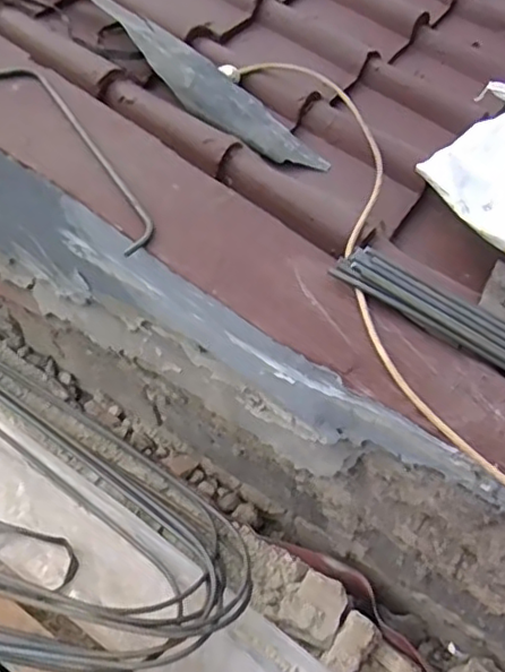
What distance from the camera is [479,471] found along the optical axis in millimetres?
674

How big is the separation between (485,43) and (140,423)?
1003mm

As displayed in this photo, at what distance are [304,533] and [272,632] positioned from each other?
0.177 metres

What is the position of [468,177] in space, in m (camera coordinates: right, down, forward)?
(0.303, -0.223, 0.858)

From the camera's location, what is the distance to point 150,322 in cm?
94.0

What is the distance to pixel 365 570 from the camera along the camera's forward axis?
104.7cm

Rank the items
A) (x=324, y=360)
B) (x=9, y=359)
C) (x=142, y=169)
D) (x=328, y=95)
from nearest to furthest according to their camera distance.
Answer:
1. (x=324, y=360)
2. (x=142, y=169)
3. (x=328, y=95)
4. (x=9, y=359)

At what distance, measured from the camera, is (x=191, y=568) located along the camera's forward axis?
1.062m

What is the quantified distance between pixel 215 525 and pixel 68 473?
29.0 cm

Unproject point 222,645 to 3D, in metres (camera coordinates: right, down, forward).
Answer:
(-0.039, 0.457, 0.991)

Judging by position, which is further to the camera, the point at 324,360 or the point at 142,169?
the point at 142,169

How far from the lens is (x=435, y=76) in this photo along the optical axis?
3.662 ft

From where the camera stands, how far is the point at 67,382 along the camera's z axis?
134.6cm

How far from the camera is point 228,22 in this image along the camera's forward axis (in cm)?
114.2

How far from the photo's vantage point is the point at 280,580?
1.046 m

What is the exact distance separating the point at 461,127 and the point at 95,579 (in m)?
0.954

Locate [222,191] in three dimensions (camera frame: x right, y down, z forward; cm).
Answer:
(-3.5, -18.2, 80.6)

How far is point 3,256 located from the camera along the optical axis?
3.645 feet

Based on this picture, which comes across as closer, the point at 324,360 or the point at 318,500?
the point at 324,360

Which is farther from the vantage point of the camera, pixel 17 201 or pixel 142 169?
pixel 17 201

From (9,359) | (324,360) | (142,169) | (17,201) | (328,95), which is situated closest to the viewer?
(324,360)

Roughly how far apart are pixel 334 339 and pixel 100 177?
34.8cm

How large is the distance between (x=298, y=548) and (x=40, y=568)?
417 mm
